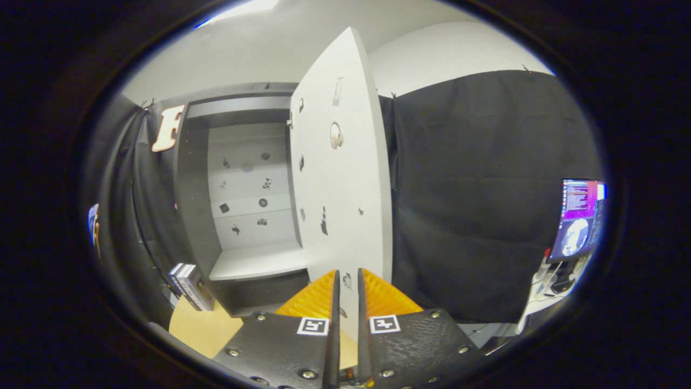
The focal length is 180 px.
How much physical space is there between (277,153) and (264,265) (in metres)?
0.533

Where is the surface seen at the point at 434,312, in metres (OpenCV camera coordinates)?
(0.045, 0.066, 0.067)

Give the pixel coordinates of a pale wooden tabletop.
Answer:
[202, 329]

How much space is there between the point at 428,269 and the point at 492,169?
789mm

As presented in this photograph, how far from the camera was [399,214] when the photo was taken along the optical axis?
1.187m

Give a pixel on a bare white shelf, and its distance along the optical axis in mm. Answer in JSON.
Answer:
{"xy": [259, 262], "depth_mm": 539}

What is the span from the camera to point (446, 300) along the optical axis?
2.817 feet

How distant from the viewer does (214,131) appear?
0.556 m

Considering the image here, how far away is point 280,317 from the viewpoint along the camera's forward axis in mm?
66

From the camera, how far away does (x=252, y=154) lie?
2.181 feet

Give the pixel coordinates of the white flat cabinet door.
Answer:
(340, 162)

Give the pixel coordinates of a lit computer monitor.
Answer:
[580, 219]

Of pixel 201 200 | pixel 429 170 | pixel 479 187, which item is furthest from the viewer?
pixel 429 170

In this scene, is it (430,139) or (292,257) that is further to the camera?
(430,139)

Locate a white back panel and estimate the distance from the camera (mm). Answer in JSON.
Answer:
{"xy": [245, 178], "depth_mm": 659}

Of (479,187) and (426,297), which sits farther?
(426,297)

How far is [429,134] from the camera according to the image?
91.1 centimetres

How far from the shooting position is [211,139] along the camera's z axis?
0.556 meters

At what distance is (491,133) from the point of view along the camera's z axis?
58.3cm

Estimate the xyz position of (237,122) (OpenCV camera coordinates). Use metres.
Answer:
(-0.469, -0.380, 0.567)

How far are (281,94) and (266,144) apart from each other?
11.12 inches

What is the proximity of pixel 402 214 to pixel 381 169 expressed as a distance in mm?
1066
